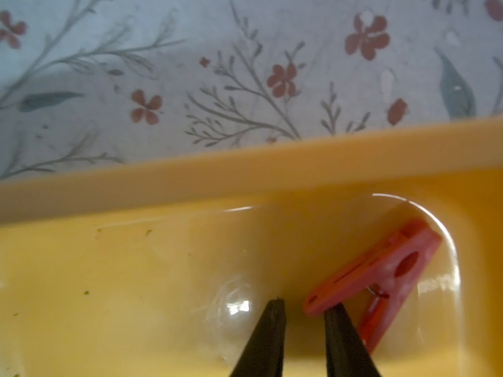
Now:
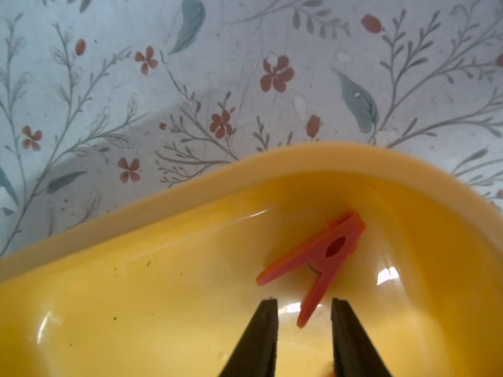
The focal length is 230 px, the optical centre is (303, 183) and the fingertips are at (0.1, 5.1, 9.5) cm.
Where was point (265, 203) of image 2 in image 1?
[318, 192]
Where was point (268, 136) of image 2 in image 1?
[339, 110]
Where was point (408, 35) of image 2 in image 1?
out of view
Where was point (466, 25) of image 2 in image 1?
out of view
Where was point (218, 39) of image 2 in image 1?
out of view
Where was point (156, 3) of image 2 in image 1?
out of view
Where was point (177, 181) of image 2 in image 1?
[208, 138]
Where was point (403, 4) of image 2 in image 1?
out of view
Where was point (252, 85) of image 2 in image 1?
[333, 42]
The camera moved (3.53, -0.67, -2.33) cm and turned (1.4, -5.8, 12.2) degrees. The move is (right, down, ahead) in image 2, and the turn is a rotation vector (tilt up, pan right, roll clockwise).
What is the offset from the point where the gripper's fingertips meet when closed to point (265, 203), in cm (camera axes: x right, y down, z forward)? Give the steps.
Match in image 1: (318, 192)
Lens distortion: small
Without the rotation = (318, 192) rotated by (-1.4, 5.8, -12.2) degrees = (344, 192)
Shift in x = 344 − 265 = 79 px
Pixels from centre = 344 − 303 = 41 px
Depth = (focal length × move right − pixels from centre × move ahead) / shift = (230 × 3.53 − 41 × (-2.33)) / 79 = (811.9 − (-95.53)) / 79 = 907.43 / 79 = 11.5 cm
Right of the camera = (x − centre x) × depth / focal length = (265 − 303) × 11.5 / 230 = -1.9 cm
Down from the camera = (y − centre y) × depth / focal length = (203 − 183) × 11.5 / 230 = 1.0 cm
Offset = (right, down, depth) − fingertips = (-1.9, 1.0, 11.5) − (0.1, 5.1, 9.5) = (-2.0, -4.1, 2.0) cm
Is that point where the fingertips would close? no
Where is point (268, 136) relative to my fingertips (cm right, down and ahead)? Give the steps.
Match in image 1: (339, 110)
Lens distortion: small
Without the rotation = (339, 110) rotated by (-1.4, 5.8, -12.2) degrees = (347, 106)
Shift in x = 347 − 268 = 79 px
Pixels from centre = 347 − 303 = 44 px
Depth = (focal length × move right − pixels from centre × move ahead) / shift = (230 × 3.53 − 44 × (-2.33)) / 79 = (811.9 − (-102.52)) / 79 = 914.42 / 79 = 11.6 cm
Right of the camera ≈ -1.8 cm
Down from the camera ≈ -2.2 cm
Offset = (right, down, depth) − fingertips = (-1.8, -2.2, 11.6) − (0.1, 5.1, 9.5) = (-1.9, -7.3, 2.1) cm
Is that point where the fingertips would close? no
